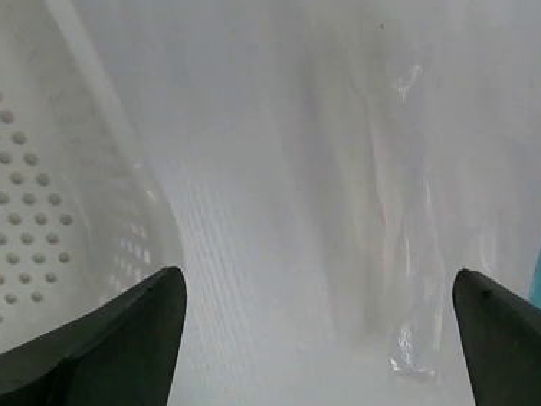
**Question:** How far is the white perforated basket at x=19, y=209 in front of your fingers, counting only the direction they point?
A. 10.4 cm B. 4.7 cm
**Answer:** A. 10.4 cm

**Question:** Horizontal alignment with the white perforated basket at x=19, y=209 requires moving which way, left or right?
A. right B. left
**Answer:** B. left

